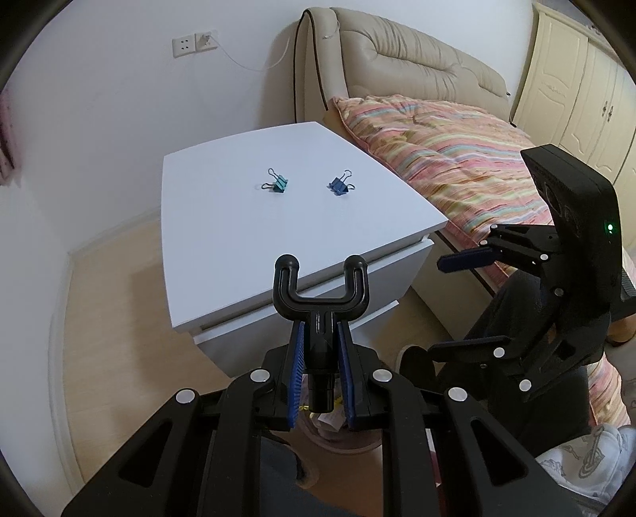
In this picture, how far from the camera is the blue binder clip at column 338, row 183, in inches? 12.2 in.
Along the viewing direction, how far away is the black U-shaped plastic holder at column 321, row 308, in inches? 4.8 in.
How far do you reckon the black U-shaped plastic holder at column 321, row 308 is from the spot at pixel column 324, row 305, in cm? 0.2 cm.
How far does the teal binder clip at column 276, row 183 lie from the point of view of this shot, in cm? 29.8 cm.
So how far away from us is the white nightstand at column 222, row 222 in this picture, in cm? 26.3 cm.
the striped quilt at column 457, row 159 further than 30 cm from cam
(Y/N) Y.
